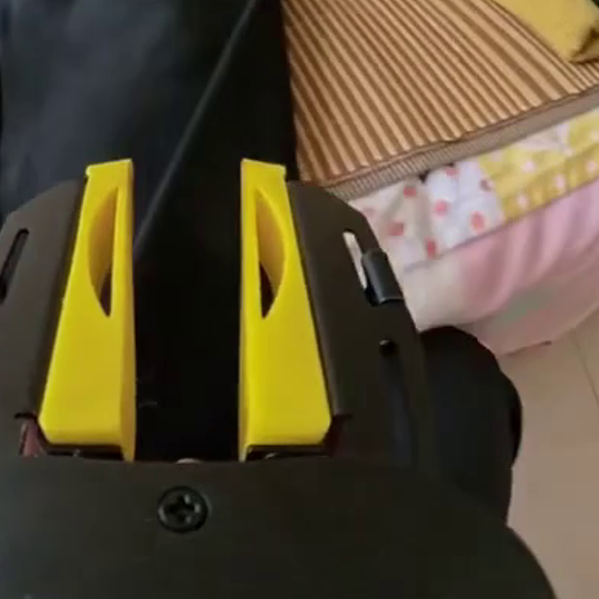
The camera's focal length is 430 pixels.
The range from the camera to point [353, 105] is 195mm.
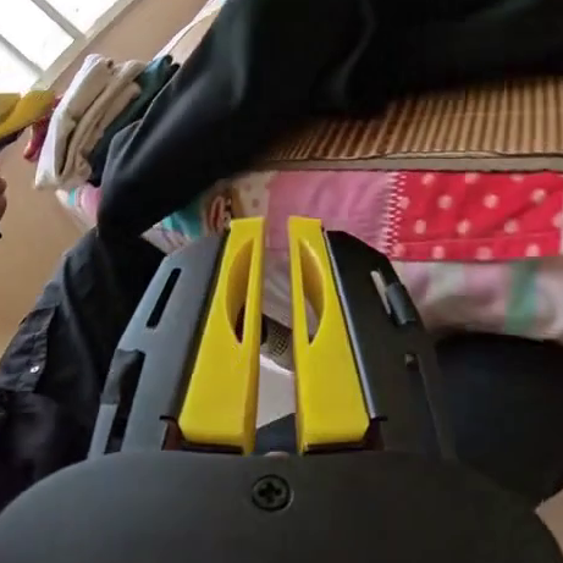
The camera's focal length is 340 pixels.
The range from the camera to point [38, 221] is 1274mm.
